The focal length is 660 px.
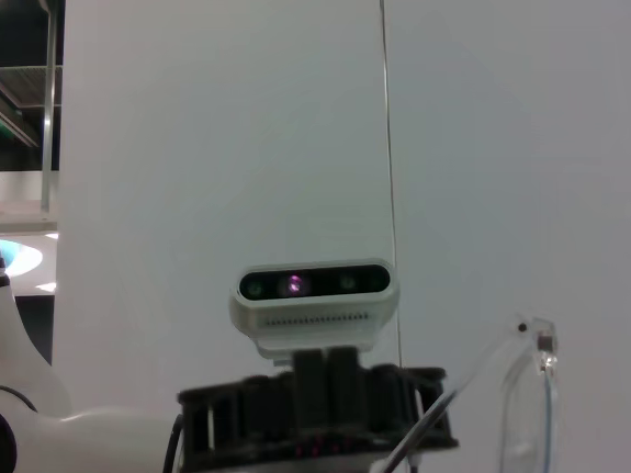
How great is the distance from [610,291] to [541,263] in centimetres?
8.0

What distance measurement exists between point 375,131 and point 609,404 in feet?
1.300

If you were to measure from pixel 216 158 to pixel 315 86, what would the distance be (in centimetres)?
14.4

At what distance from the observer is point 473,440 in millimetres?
724

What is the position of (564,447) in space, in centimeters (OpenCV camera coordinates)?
(26.8, 22.7, 71.7)

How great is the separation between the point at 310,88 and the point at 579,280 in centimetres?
37.7

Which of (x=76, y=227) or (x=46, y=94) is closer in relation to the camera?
(x=76, y=227)

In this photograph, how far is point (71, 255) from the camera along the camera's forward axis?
76.8cm

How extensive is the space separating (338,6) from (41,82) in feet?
11.028

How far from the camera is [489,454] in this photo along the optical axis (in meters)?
0.722

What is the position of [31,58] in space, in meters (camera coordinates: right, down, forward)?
(-1.521, -0.953, 3.623)

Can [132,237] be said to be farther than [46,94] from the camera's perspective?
No

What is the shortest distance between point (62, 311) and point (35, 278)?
275.3 centimetres

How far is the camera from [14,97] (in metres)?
3.864

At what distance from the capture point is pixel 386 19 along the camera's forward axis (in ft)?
2.585

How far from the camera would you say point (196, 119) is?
0.782m

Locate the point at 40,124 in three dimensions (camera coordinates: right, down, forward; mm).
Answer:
(-1608, -655, 3948)

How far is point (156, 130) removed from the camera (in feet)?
2.567

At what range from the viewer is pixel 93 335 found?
75.3 cm

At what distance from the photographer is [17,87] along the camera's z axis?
3.776 metres

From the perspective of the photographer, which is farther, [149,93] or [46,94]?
[46,94]
